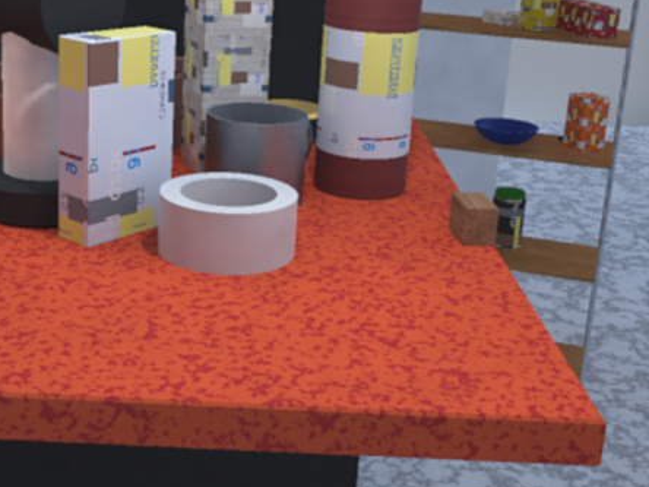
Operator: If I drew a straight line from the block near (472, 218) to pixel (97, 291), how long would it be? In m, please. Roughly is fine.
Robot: About 0.32 meters.
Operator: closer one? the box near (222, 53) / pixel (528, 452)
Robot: Pixel (528, 452).
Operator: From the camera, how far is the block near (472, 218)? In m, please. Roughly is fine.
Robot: About 0.89 meters.
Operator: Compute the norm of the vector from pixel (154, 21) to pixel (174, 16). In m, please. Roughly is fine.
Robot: About 0.03 meters.
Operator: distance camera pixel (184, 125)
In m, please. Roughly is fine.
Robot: About 1.06 meters.
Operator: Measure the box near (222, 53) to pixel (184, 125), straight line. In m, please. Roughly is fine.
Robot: About 0.10 meters.
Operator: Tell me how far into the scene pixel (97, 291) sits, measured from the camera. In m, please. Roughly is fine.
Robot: About 0.75 meters.
